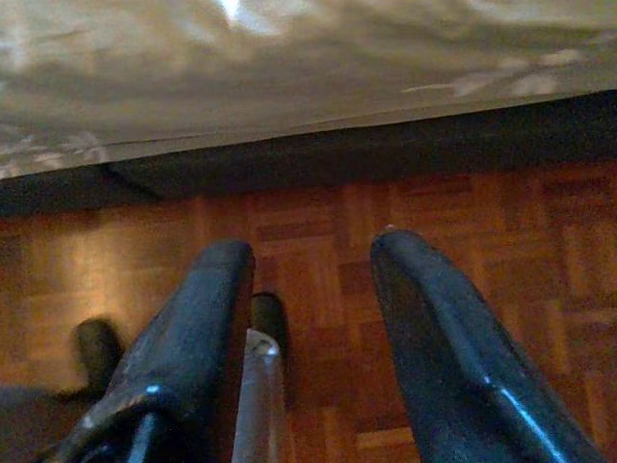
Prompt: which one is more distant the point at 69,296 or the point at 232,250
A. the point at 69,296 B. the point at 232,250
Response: A. the point at 69,296

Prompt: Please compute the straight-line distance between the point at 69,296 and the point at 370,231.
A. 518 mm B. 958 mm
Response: A. 518 mm

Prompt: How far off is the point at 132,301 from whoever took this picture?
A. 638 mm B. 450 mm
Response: A. 638 mm

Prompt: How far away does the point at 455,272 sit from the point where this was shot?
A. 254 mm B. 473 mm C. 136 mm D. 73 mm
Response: D. 73 mm

